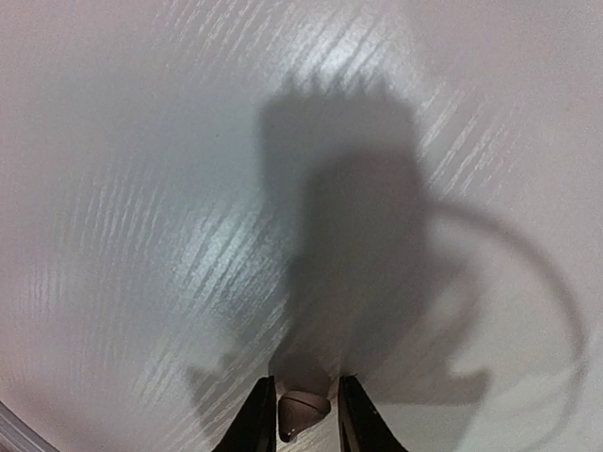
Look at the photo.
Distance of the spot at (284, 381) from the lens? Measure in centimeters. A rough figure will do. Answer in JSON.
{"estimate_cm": 10}

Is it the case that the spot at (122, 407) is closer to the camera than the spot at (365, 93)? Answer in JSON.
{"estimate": false}

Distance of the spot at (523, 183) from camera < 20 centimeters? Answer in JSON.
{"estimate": true}

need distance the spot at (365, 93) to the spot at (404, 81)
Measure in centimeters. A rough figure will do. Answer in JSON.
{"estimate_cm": 1}

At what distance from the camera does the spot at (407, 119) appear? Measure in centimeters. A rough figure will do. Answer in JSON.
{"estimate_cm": 7}

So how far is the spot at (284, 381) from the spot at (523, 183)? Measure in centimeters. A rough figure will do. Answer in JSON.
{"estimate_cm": 9}

